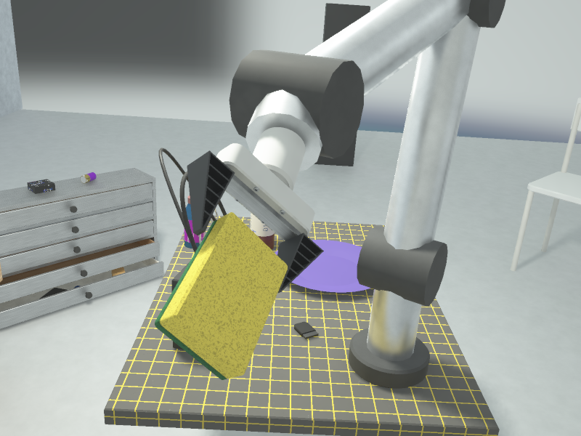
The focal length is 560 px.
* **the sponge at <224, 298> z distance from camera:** 42.5cm
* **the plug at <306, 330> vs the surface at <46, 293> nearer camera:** the plug at <306, 330>
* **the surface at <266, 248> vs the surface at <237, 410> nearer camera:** the surface at <266, 248>
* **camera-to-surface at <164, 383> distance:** 87.1cm
